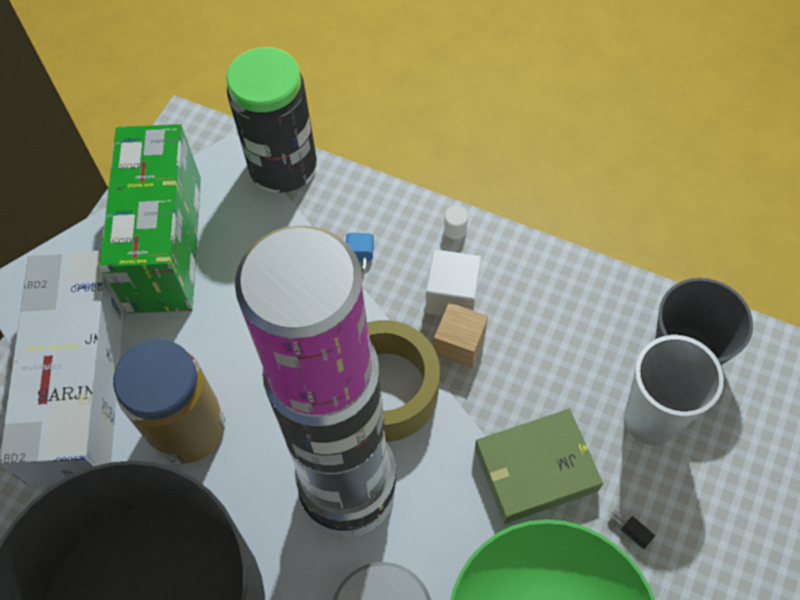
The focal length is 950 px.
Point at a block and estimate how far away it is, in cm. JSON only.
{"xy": [452, 281], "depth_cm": 89.9}
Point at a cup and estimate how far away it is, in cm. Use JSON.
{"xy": [706, 316], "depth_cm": 89.7}
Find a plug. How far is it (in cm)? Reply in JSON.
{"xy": [632, 527], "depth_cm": 82.4}
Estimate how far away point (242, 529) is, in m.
0.843
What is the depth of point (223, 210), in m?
0.995
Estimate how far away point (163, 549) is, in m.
0.833
